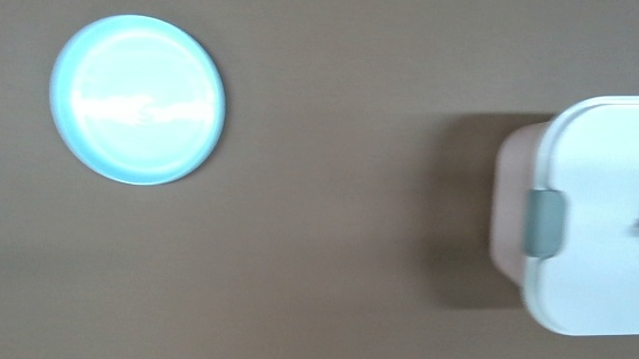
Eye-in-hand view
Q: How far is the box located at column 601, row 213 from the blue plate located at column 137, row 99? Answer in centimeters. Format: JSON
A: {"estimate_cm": 50}
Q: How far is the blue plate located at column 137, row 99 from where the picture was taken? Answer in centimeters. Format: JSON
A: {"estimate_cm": 50}
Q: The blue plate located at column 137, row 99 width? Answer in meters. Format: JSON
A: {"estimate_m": 0.19}
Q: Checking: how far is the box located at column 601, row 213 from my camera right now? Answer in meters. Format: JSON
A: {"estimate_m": 0.42}
